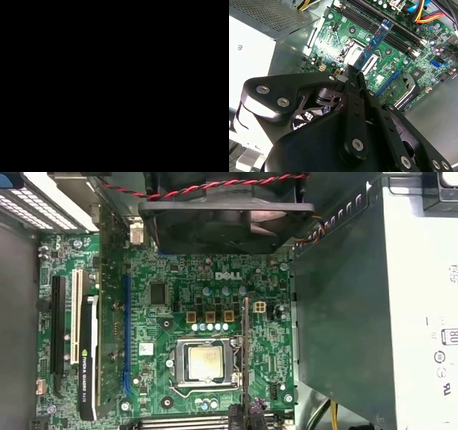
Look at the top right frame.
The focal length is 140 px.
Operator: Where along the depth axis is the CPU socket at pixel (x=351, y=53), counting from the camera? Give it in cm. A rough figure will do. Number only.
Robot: 26
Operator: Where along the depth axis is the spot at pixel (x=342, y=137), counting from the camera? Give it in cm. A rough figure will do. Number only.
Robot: 7
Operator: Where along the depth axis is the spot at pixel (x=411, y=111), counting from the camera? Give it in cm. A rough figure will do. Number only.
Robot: 31
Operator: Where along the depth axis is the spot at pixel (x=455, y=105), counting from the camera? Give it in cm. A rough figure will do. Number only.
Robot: 22
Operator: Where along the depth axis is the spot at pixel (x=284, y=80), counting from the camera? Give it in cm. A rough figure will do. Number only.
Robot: 9
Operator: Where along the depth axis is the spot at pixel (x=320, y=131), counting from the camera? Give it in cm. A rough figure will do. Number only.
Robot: 7
